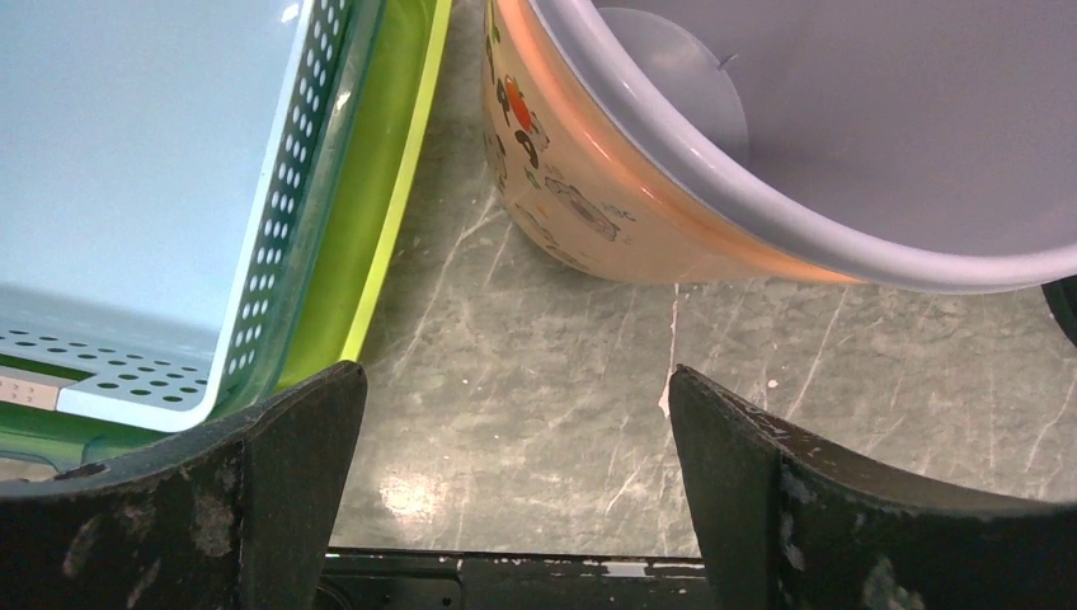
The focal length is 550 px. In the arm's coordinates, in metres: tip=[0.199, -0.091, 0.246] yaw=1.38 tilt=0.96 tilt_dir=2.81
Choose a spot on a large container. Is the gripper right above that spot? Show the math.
Large container: at (572, 203)
Where the gripper would land: (462, 351)
Gap right in the image: about 0.033 m
Gap up in the image: about 0.064 m
Image right, in the arm's axes = (cos(yaw), sin(yaw)) = (cos(1.38), sin(1.38)) = (0.190, 0.982)
Image up, in the arm's axes = (-sin(yaw), cos(yaw)) = (-0.982, 0.190)
Move = gap right * image right + gap up * image up = 0.033 * (0.190, 0.982) + 0.064 * (-0.982, 0.190) = (-0.057, 0.045) m
Target = tip + move = (0.199, -0.091) + (-0.057, 0.045) = (0.142, -0.046) m
Distance to move = sqrt((-0.057)^2 + 0.045^2) = 0.073 m
Lined up (within 0.02 m)? 0.073 >= 0.02, so no
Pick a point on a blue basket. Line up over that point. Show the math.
Blue basket: at (140, 165)
Where the gripper would land: (462, 351)
Gap right in the image: about -0.192 m
Gap up in the image: about 0.107 m
Image right, in the arm's axes = (cos(yaw), sin(yaw)) = (cos(1.38), sin(1.38)) = (0.190, 0.982)
Image up, in the arm's axes = (-sin(yaw), cos(yaw)) = (-0.982, 0.190)
Move = gap right * image right + gap up * image up = -0.192 * (0.190, 0.982) + 0.107 * (-0.982, 0.190) = (-0.142, -0.168) m
Target = tip + move = (0.199, -0.091) + (-0.142, -0.168) = (0.057, -0.259) m
Distance to move = sqrt((-0.142)^2 + (-0.168)^2) = 0.220 m
Lined up already (within 0.02 m)? 0.220 >= 0.02, so no
